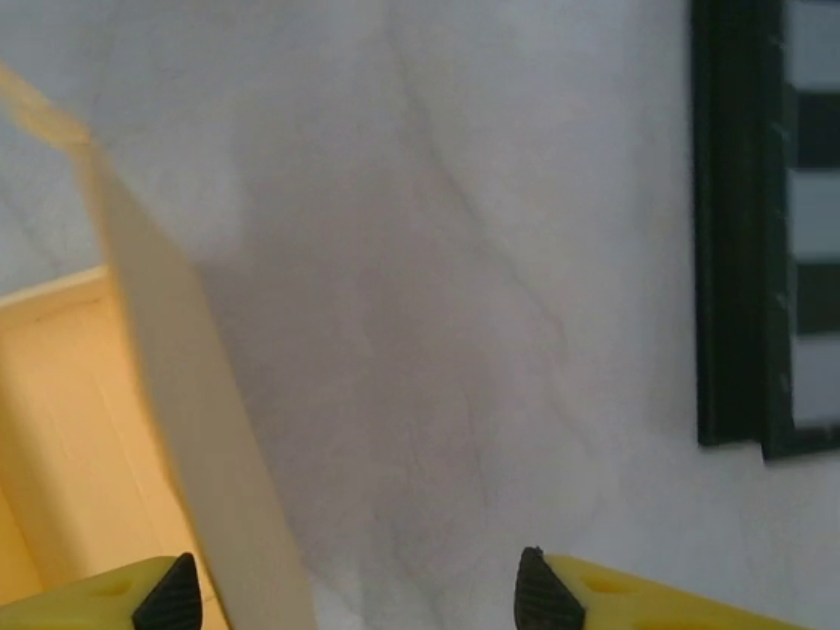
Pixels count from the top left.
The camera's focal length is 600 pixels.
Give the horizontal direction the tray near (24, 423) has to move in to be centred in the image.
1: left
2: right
2

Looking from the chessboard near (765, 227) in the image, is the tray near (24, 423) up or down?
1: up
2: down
2

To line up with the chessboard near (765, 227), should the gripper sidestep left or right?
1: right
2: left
1

